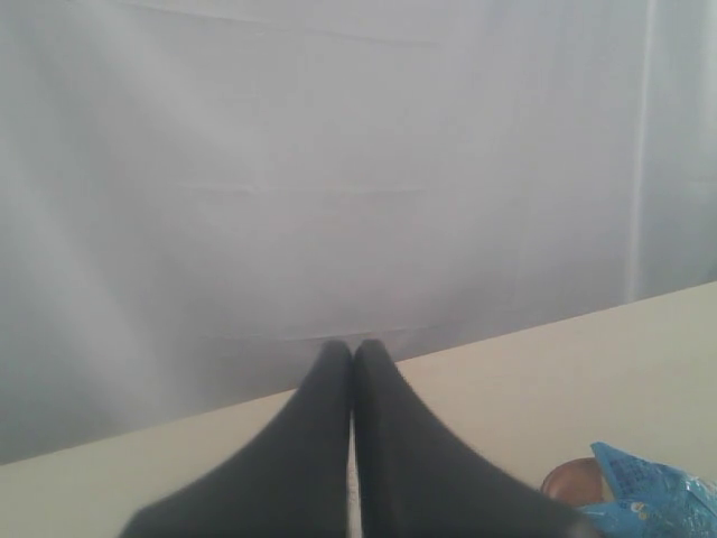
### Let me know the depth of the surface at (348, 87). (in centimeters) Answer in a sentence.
The distance between the lens and the surface at (348, 87) is 92.5 centimeters.

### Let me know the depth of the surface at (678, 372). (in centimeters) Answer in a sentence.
The distance between the lens and the surface at (678, 372) is 71.0 centimeters.

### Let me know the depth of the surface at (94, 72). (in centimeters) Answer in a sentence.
The distance between the lens and the surface at (94, 72) is 80.3 centimeters.

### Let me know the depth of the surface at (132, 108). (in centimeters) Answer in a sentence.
The distance between the lens and the surface at (132, 108) is 83.0 centimeters.

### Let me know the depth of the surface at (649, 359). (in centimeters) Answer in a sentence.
The distance between the lens and the surface at (649, 359) is 74.5 centimeters.

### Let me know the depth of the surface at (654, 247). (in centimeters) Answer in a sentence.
The distance between the lens and the surface at (654, 247) is 123.0 centimeters.

